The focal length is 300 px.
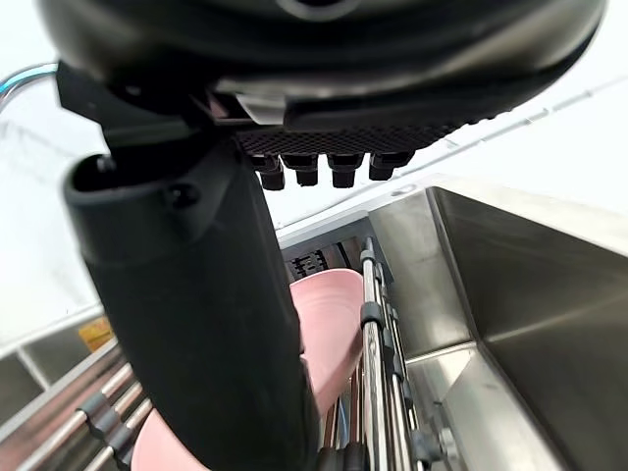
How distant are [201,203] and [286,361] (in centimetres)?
4.0

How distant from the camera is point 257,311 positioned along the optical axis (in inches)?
2.41

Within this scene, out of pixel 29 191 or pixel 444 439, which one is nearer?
pixel 444 439

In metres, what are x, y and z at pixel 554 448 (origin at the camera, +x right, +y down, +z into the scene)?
(0.196, 0.173, 0.242)

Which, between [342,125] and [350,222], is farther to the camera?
[350,222]

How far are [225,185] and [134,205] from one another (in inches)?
0.60

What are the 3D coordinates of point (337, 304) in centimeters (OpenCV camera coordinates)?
(1.4, 5.2, 24.1)

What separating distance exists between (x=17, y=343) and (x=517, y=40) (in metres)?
0.748

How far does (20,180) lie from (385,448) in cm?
71.5

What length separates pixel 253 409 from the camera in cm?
6.8

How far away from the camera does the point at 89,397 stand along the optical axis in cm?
24.8

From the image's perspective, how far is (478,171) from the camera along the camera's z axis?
0.438m

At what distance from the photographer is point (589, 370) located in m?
0.161

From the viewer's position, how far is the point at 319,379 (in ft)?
0.516

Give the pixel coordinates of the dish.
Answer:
[329,315]

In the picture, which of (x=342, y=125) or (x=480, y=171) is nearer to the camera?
(x=342, y=125)

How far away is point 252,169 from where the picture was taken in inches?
2.60

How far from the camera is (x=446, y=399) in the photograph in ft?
1.092
